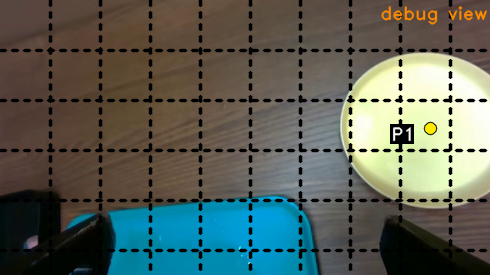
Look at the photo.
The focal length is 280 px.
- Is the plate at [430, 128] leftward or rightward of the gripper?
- Right.
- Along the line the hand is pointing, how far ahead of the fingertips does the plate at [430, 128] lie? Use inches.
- 9.7 inches.
